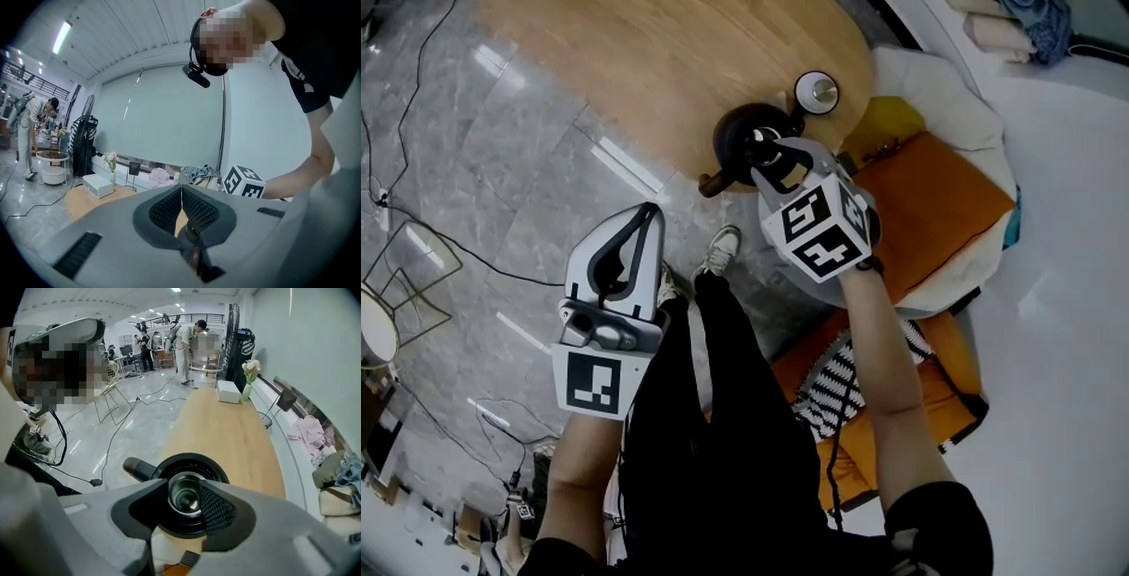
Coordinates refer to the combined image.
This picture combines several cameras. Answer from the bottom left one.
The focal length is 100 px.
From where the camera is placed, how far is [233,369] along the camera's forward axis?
1478 millimetres

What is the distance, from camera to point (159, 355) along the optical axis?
330.2cm

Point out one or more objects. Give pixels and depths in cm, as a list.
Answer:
- flower vase (250, 375): 51.7 cm
- white box (227, 391): 57.0 cm

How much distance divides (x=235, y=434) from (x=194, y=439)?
20.0 centimetres

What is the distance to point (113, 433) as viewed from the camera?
44.66 inches

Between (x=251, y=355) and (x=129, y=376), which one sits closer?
(x=251, y=355)

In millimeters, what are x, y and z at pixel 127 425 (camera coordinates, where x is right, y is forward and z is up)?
(-709, 1223, 90)

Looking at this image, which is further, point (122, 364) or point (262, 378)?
point (122, 364)

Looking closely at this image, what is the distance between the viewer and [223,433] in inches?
16.76

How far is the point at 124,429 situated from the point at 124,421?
153 millimetres

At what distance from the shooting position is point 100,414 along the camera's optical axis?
1.473 metres

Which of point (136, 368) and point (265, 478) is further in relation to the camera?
point (136, 368)

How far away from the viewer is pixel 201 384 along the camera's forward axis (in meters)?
1.799

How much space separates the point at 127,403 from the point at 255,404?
214.0cm

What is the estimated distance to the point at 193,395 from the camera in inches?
28.26

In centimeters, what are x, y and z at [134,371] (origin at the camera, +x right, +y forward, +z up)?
(-188.7, 335.8, 245.5)

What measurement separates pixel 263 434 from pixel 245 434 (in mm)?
121

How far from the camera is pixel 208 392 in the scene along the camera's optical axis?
2.418 ft
